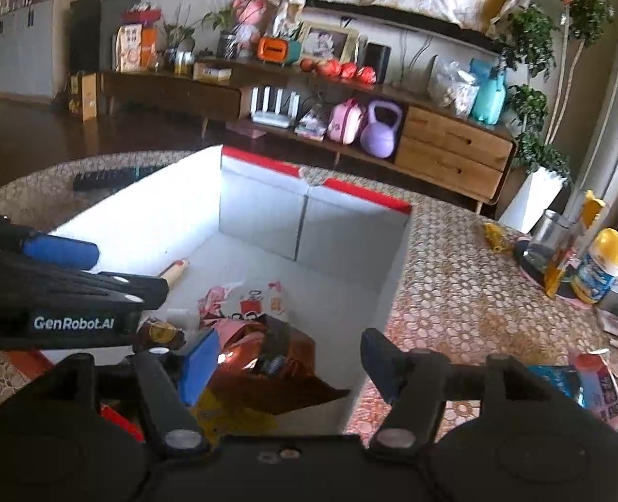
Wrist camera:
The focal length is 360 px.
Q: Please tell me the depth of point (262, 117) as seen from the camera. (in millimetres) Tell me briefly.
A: From the viewpoint of this photo, point (262, 117) is 1803 millimeters away.
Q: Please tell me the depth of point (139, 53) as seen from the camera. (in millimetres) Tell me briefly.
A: From the viewpoint of this photo, point (139, 53) is 1911 millimeters away.
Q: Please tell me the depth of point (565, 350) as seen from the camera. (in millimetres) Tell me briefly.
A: From the viewpoint of this photo, point (565, 350) is 336 millimeters away.
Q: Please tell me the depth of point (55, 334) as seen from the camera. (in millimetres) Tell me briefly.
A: From the viewpoint of this photo, point (55, 334) is 88 millimeters away.
